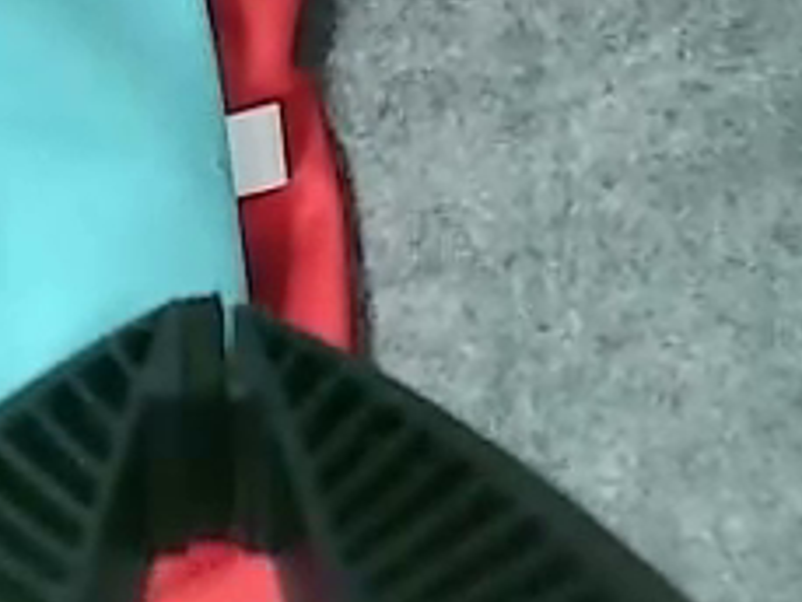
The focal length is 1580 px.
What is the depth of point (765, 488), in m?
0.236
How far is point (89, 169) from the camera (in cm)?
23.5
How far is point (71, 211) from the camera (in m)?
0.236
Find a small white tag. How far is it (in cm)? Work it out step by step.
Position in the image: (257, 134)
Endpoints: (253, 108), (263, 195)
Span in the image = √((263 - 253)² + (195 - 108)²) = 88 px
Actual span ≈ 1.4 cm
Distance from the camera = focal length × actual span / span in the image = 1580 × 1.4 / 88 = 25.1 cm
